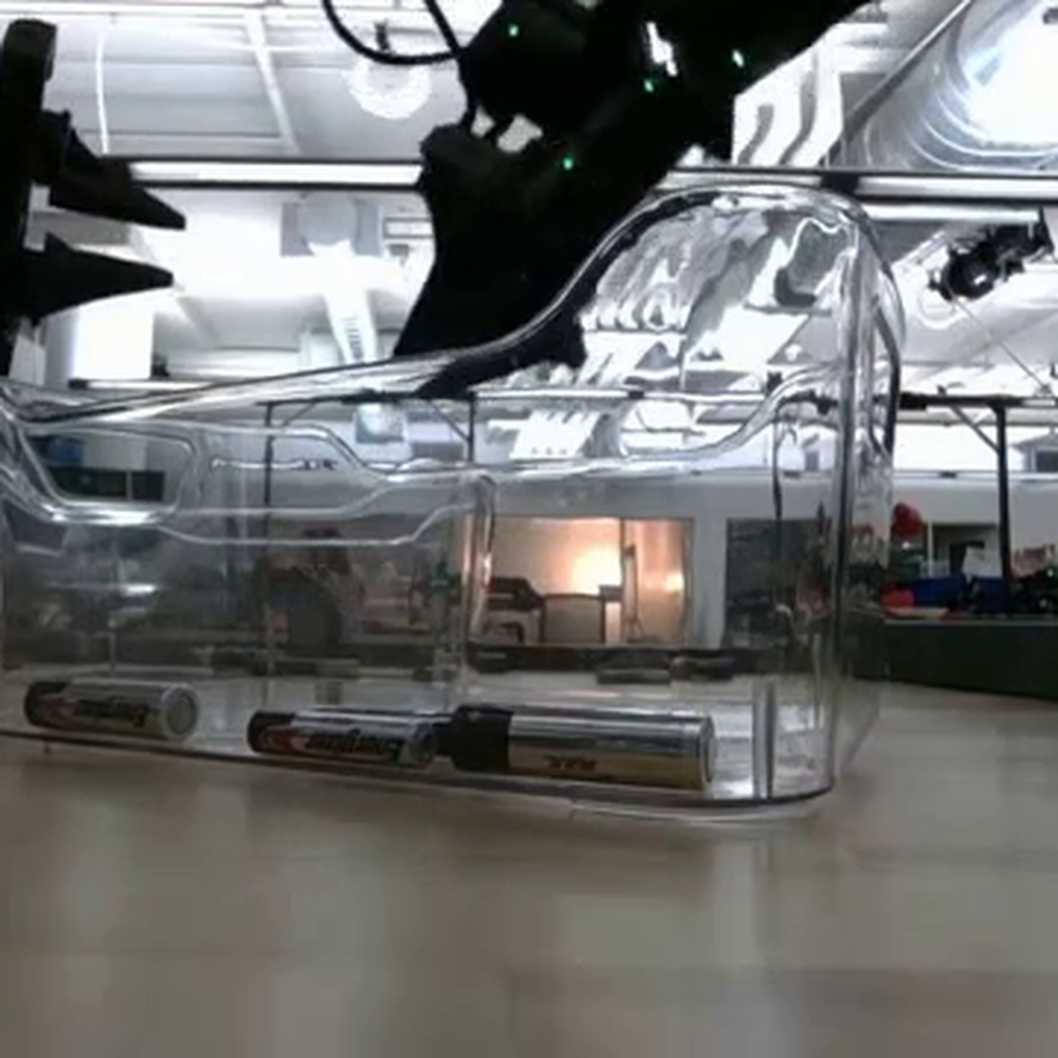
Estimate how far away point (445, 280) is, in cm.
50.2
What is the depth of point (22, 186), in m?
0.49
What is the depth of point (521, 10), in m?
0.54
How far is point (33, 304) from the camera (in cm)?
51.8
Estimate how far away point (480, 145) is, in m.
0.44
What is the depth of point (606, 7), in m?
0.50
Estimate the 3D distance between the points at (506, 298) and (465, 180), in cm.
6.9
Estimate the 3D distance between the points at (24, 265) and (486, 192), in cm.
25.6
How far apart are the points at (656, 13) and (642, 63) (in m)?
0.04
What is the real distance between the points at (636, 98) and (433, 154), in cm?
12.7
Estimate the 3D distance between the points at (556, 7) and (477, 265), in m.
0.17
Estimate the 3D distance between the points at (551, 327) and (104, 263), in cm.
26.0
